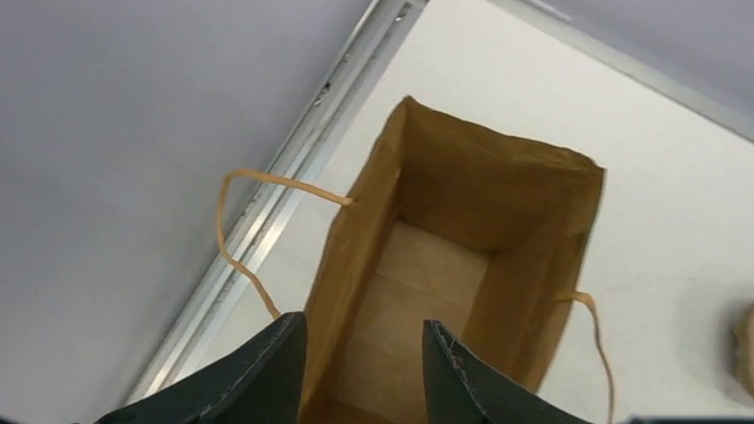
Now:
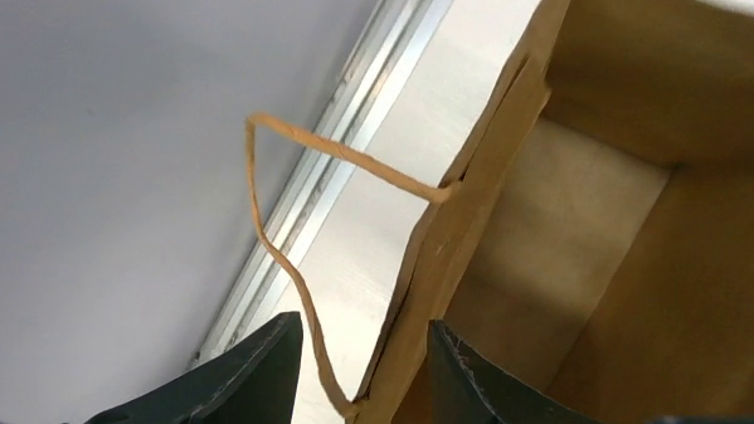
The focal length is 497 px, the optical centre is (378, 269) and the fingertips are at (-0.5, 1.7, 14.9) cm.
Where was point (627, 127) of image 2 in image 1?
[454, 218]
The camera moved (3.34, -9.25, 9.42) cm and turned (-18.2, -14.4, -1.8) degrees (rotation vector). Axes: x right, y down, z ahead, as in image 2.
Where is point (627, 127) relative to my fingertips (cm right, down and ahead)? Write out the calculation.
Same point in image 1: (454, 218)
Lens distortion: small
Corrected for the turn = (454, 218) rotated by (18.2, 14.4, 1.8) degrees = (610, 40)
Disparity in y = 40 − 127 = -87 px
Pixels from centre = 40 − 269 = -229 px
Depth = (focal length × move down − pixels from centre × move ahead) ÷ disparity = (497 × (-9.25) − (-229) × 9.42) ÷ (-87) = (-4597.25 − (-2157.18)) ÷ (-87) = -2440.07 ÷ (-87) = 28.0 cm
Right of the camera ≈ 14.2 cm
Down from the camera ≈ -8.1 cm
From the fingertips = (right, down, depth) − fingertips = (14.2, -8.1, 28.0) − (-0.5, 1.7, 14.9) = (14.7, -9.8, 13.1) cm
If I closed now, would that point be between the fingertips? no
